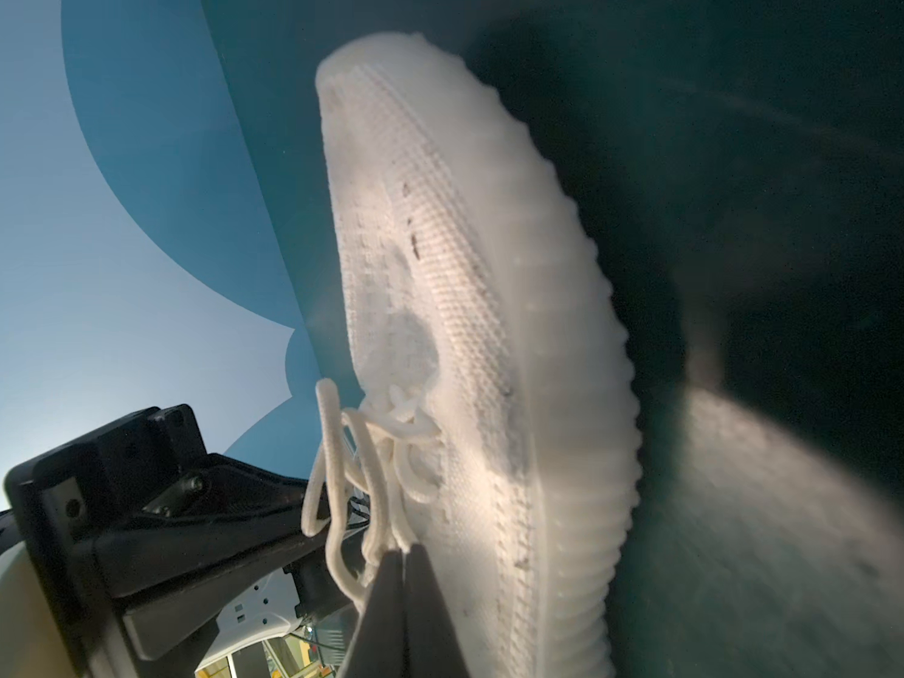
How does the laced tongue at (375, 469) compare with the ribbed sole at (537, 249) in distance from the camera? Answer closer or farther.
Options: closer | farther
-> farther
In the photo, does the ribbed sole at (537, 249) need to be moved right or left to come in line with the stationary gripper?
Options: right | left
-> left
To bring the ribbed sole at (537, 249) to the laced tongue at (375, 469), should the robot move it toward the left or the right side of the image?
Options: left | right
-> left
